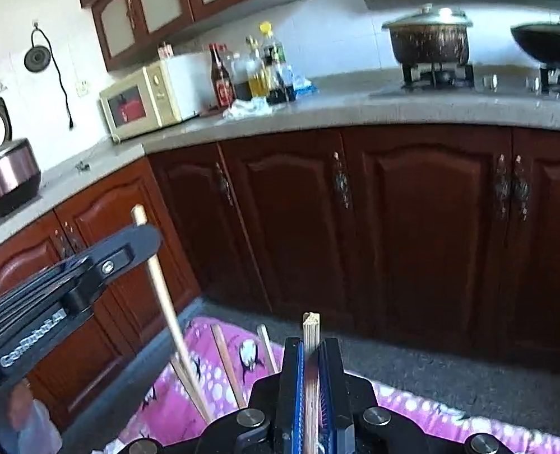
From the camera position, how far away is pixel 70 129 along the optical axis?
1.400 metres

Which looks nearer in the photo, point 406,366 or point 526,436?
point 526,436

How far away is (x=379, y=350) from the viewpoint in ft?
3.476

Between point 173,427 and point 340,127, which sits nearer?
point 173,427

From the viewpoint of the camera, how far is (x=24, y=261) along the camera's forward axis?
0.864 m

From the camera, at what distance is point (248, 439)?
69 mm

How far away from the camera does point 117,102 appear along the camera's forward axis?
1426mm

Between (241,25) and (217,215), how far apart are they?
2.894 ft

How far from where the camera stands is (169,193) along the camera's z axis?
1.278 metres

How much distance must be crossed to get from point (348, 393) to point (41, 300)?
0.381ft

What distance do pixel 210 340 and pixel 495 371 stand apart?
882 millimetres

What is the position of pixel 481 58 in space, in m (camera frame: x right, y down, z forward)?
(0.673, -0.603, 0.939)

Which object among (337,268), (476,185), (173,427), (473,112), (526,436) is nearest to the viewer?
(526,436)

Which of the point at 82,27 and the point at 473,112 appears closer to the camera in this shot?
the point at 473,112

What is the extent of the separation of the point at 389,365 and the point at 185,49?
5.561 ft

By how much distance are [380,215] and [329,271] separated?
27.2 cm

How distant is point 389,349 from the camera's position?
1.055 meters

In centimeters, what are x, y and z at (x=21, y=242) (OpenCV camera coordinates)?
(-80.8, 2.3, 85.4)

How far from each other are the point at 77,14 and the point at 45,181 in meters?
0.918

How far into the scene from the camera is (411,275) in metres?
0.891

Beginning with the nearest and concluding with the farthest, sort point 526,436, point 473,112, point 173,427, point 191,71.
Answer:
point 526,436, point 173,427, point 473,112, point 191,71

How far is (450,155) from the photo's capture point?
2.238 ft

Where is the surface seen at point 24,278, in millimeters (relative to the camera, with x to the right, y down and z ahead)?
(-810, 136, 863)
